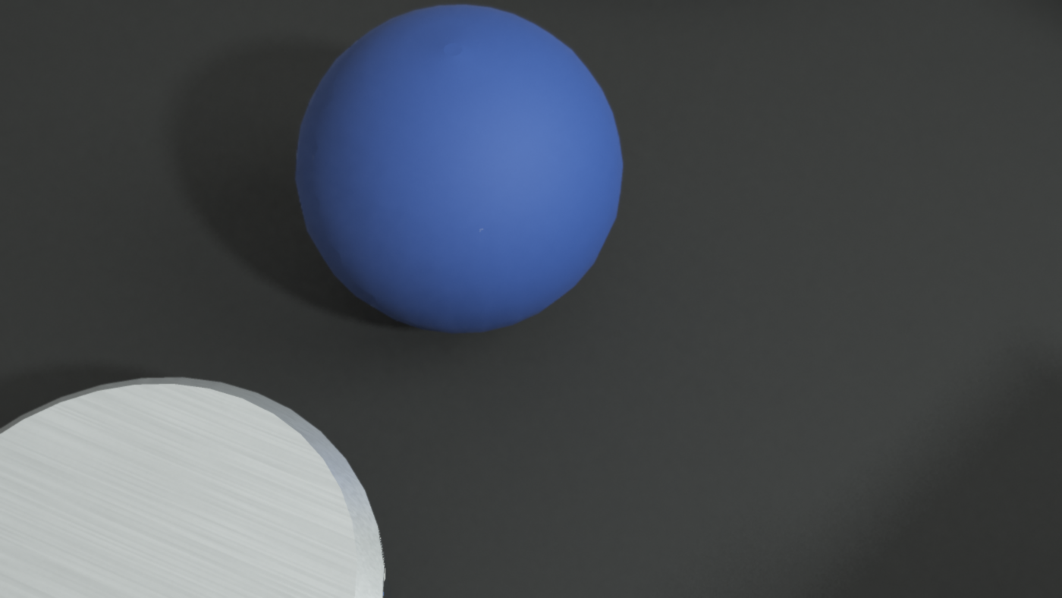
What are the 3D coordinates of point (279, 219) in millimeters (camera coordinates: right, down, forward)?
(-59, -18, 306)

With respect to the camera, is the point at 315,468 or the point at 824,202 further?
the point at 824,202

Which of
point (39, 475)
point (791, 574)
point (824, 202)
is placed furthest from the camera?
point (824, 202)

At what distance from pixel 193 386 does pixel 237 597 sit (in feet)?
0.14

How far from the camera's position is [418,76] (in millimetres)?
241

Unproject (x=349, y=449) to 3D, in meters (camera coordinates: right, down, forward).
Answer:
(-0.037, 0.031, 0.269)

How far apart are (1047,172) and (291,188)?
0.594 feet

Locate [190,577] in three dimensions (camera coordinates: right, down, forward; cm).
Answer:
(-5.6, 4.6, 21.5)

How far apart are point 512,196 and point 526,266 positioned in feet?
0.05

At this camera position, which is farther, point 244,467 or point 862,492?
point 862,492

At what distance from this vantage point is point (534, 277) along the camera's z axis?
0.822ft

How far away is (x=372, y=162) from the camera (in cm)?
24.0

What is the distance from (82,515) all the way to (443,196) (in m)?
0.08

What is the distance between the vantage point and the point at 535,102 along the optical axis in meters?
0.24

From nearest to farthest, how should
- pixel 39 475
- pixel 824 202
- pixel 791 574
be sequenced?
pixel 39 475 → pixel 791 574 → pixel 824 202

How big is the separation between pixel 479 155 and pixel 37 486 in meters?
0.10

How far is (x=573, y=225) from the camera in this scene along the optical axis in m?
0.25

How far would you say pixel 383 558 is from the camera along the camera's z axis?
22.5cm

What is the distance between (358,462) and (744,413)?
0.08m

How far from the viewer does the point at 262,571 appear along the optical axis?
215 millimetres

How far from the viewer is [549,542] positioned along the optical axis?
257 millimetres

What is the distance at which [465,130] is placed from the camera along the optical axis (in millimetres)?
237

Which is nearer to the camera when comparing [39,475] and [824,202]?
[39,475]
